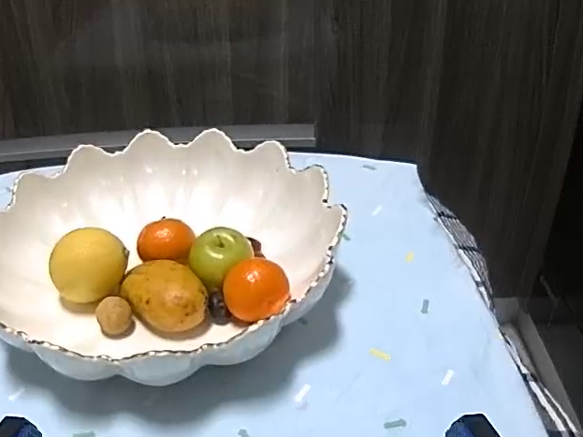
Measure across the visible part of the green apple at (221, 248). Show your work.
Real size ≈ 4.5 cm
Opposite edges: (196, 275), (239, 231)
Apparent size = √((239 − 196)² + (275 − 231)²) = 62 px
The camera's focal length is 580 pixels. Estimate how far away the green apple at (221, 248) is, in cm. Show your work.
Depth = focal length × real size / apparent size = 580 × 4.5 / 62 = 42.1 cm
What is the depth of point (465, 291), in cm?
41.7
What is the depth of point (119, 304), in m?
0.40
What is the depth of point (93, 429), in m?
0.34
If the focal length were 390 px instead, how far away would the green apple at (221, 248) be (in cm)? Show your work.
Depth = focal length × real size / apparent size = 390 × 4.5 / 62 = 28.3 cm
